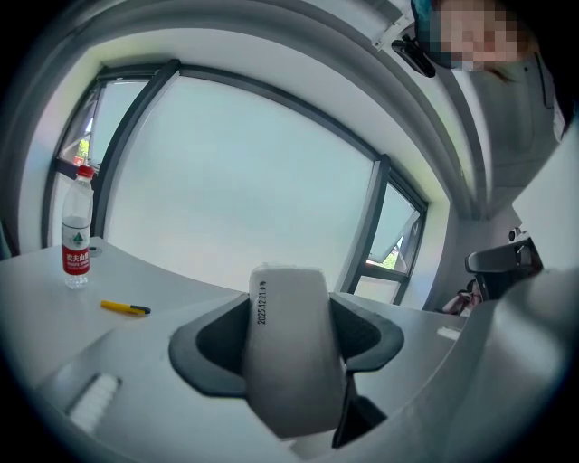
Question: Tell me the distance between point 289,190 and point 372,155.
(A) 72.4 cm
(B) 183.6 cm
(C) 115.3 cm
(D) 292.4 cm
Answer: A

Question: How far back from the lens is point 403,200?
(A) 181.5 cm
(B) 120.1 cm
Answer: B

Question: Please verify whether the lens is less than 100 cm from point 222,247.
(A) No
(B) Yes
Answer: B

